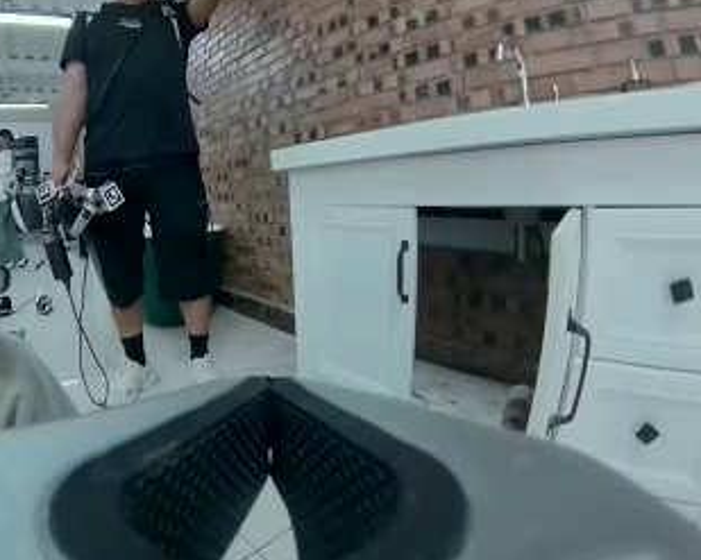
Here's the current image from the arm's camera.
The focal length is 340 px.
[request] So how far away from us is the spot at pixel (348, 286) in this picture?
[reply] 79.0 cm.
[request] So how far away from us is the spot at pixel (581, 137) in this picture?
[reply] 42.2 cm.
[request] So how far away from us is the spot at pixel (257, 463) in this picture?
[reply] 10.4 cm.
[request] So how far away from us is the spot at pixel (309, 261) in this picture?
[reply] 84.5 cm.
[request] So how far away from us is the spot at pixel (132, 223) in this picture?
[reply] 93.5 cm.
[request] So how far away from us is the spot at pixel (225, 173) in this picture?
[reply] 178.5 cm.
